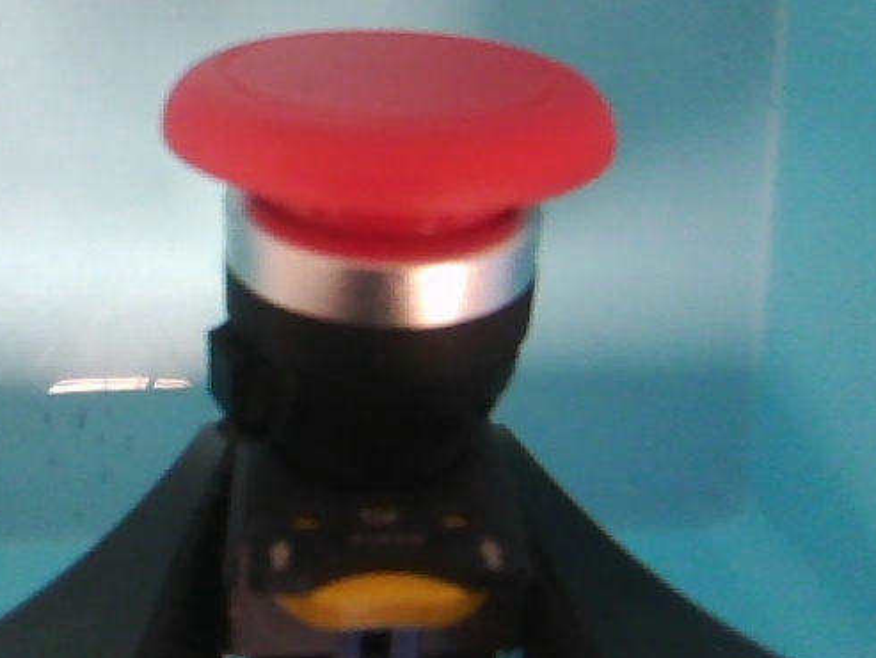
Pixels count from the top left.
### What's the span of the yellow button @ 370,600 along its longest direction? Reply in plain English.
From one end to the other, the yellow button @ 370,600 is roughly 0.7 in.

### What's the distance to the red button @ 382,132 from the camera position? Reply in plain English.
The distance between the lens and the red button @ 382,132 is 3.1 in.

